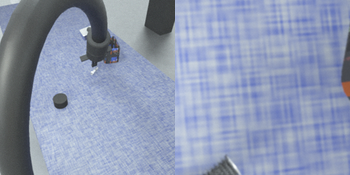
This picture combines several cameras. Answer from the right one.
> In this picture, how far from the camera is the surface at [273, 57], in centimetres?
Approx. 15.3 centimetres.
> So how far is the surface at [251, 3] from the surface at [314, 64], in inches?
Approx. 1.4 inches.
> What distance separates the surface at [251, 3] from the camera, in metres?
Approx. 0.152 metres.
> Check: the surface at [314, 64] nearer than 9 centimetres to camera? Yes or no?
No.
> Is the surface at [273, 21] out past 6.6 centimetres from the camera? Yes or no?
Yes.
